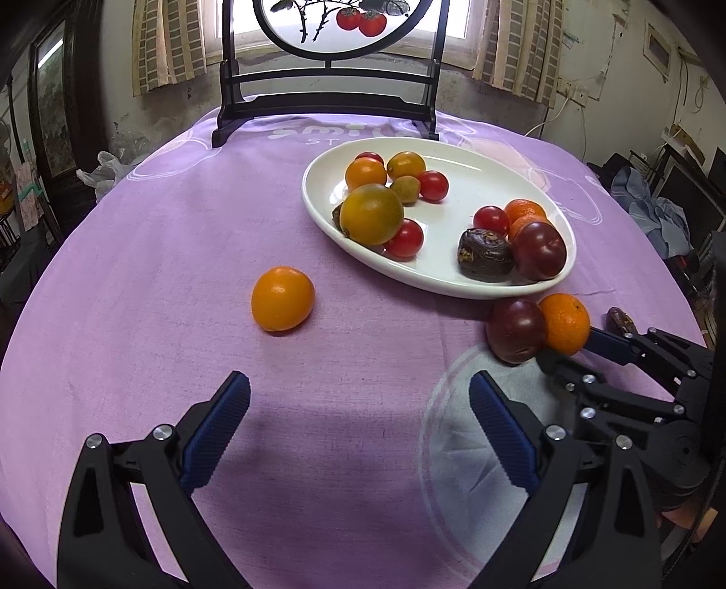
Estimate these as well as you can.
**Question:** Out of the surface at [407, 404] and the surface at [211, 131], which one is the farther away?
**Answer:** the surface at [211, 131]

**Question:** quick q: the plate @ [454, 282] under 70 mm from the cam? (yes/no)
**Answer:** no

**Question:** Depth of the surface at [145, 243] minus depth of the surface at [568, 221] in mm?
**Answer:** -81 mm

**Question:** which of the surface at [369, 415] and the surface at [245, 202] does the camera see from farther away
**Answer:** the surface at [245, 202]

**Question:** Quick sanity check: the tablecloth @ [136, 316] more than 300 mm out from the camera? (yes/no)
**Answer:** no

